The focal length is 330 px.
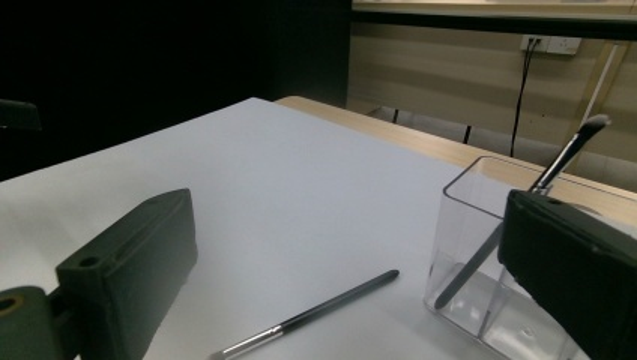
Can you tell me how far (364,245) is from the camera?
29.3cm

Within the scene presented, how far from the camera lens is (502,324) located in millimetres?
195

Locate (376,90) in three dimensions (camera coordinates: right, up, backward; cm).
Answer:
(30.5, 46.2, -170.6)

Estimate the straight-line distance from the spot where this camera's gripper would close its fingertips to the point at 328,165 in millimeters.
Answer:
301

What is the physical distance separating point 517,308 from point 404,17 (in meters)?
1.108

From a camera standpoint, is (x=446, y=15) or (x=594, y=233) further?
(x=446, y=15)

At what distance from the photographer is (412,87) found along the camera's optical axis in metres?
1.563

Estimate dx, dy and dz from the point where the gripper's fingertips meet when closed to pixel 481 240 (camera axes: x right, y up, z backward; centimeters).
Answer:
(8.2, -2.8, -6.8)

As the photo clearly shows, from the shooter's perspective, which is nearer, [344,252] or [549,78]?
[344,252]

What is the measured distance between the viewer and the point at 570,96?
46.19 inches

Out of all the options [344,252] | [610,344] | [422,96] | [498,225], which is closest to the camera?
[610,344]

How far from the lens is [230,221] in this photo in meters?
0.332

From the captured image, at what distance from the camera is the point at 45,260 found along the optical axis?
0.300 meters

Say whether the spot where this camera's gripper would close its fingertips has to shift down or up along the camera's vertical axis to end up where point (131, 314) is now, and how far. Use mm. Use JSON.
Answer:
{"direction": "down", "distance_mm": 20}

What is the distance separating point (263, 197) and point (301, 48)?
3.182ft

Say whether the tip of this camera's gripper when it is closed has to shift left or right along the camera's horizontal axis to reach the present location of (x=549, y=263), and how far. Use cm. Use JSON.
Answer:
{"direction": "right", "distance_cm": 4.5}

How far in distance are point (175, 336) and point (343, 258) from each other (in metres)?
0.140

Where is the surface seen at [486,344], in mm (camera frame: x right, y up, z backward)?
(109, -108, -211)

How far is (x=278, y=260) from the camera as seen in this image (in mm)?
284

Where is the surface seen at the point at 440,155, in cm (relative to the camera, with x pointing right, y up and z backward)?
(17.4, 3.4, -46.3)

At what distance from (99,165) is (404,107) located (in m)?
1.441

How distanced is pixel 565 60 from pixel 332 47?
834mm

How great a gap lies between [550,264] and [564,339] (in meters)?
0.137

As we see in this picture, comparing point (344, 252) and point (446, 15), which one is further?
point (446, 15)

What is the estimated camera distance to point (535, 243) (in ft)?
0.258

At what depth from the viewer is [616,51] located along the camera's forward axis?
1.045m

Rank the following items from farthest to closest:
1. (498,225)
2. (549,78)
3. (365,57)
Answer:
1. (365,57)
2. (549,78)
3. (498,225)
